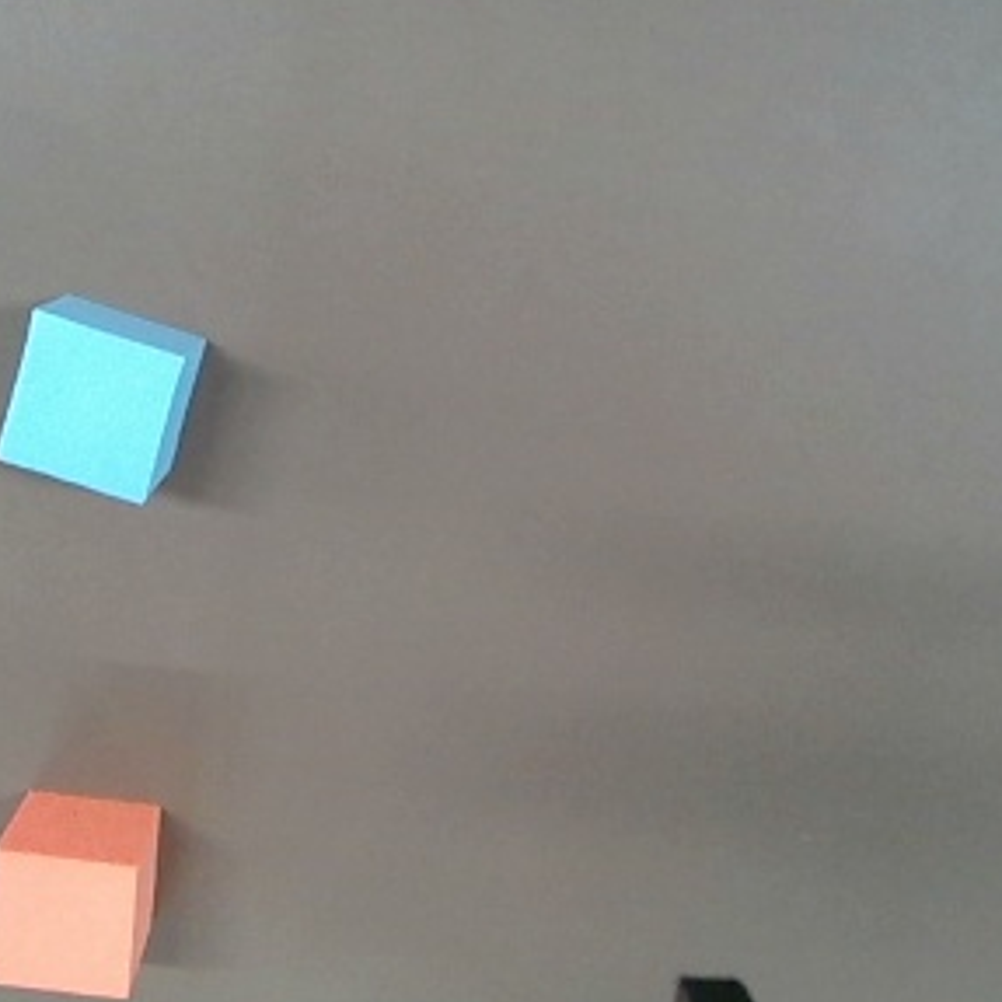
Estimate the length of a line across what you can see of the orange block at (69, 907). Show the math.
Actual size ≈ 8.0 cm
Opposite edges: (60, 988), (83, 797)
Size in pixels = sqrt((83 - 60)^2 + (988 - 797)^2) = 192 px
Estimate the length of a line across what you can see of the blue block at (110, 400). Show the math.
Actual size ≈ 6.3 cm
Opposite edges: (18, 374), (183, 422)
Size in pixels = sqrt((183 - 18)^2 + (422 - 374)^2) = 172 px
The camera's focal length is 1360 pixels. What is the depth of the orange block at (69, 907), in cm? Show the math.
Depth = focal length * actual size / size in pixels = 1360 * 8.0 / 192 = 56.7 cm
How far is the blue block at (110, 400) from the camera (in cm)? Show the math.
Depth = focal length * actual size / size in pixels = 1360 * 6.3 / 172 = 49.8 cm
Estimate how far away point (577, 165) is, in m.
0.542
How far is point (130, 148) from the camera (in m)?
0.540
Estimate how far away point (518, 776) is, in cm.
60.7
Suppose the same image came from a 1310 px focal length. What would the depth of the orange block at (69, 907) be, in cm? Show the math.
Depth = focal length * actual size / size in pixels = 1310 * 8.0 / 192 = 54.6 cm
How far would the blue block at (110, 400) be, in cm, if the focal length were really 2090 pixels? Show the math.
Depth = focal length * actual size / size in pixels = 2090 * 6.3 / 172 = 76.6 cm
